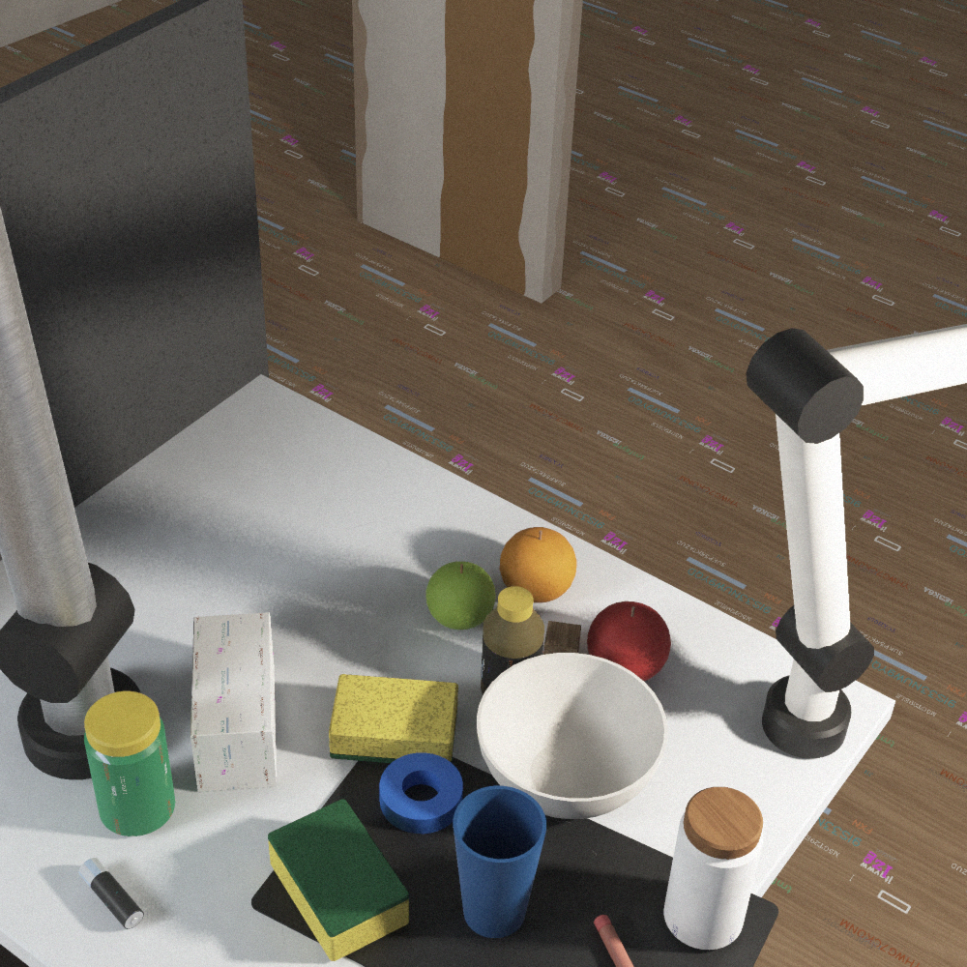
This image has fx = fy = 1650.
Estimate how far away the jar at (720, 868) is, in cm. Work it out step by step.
Actual span ≈ 6.0 cm
Edges: (673, 860), (754, 875)
Apparent span = √((754 - 673)² + (875 - 860)²) = 82 px
Depth = focal length · actual span / apparent span = 1650 · 6.0 / 82 = 120.7 cm
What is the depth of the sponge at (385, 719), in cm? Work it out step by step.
Actual span ≈ 10.4 cm
Edges: (332, 715), (454, 725)
Apparent span = √((454 - 332)² + (725 - 715)²) = 122 px
Depth = focal length · actual span / apparent span = 1650 · 10.4 / 122 = 140.7 cm
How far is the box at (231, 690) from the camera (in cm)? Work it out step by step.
Actual span ≈ 14.9 cm
Edges: (230, 615), (234, 788)
Apparent span = √((234 - 230)² + (788 - 615)²) = 173 px
Depth = focal length · actual span / apparent span = 1650 · 14.9 / 173 = 142.1 cm
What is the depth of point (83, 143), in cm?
142.8
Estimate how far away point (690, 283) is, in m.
3.219
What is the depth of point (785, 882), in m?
2.191
